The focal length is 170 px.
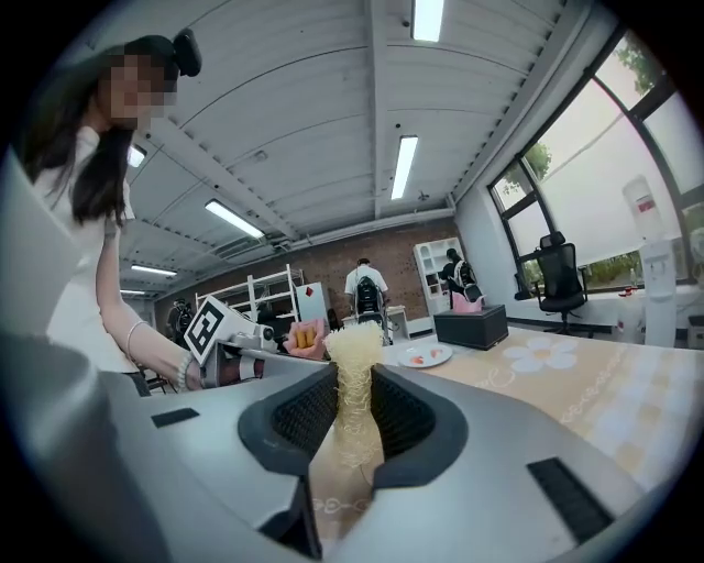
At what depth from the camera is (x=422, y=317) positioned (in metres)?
3.487

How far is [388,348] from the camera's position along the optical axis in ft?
2.034

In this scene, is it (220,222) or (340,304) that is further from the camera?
(340,304)

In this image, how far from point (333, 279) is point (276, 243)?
1.577m

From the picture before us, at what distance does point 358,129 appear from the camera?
5.155 ft

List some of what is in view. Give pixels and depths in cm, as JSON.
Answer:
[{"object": "pale yellow fibre scrubber", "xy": [353, 378], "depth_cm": 9.7}]

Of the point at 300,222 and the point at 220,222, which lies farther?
the point at 300,222

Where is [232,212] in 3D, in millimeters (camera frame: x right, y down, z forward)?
(-1707, -995, 1917)

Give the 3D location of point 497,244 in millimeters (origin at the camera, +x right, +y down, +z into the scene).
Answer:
(2647, -727, 2484)

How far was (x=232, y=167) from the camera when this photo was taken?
1.602 metres

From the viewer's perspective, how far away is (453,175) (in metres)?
2.647

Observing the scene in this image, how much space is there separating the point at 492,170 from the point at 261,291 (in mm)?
5397

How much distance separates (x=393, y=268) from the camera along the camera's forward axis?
367.6cm

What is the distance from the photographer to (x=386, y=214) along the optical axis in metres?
3.670

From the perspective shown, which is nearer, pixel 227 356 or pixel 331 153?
pixel 227 356

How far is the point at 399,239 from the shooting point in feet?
12.234

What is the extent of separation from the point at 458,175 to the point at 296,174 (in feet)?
9.870

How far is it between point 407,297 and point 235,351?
3669mm
